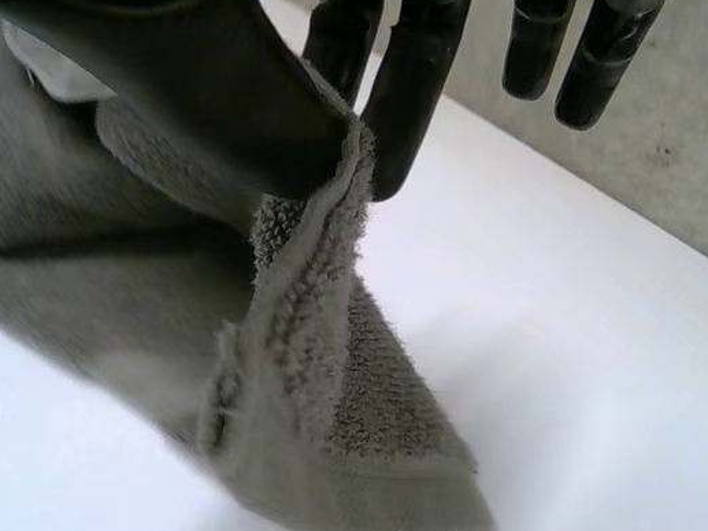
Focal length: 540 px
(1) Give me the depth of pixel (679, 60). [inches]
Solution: The depth of pixel (679, 60) is 21.8 inches.
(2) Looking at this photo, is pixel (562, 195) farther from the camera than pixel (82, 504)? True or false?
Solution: true
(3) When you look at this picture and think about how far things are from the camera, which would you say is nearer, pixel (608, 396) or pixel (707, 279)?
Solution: Between pixel (707, 279) and pixel (608, 396), the nearer to the camera turns out to be pixel (608, 396).
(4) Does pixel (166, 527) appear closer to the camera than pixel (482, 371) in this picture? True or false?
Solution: true
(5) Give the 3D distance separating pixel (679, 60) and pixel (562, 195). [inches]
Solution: Pixel (679, 60) and pixel (562, 195) sit about 7.3 inches from each other.
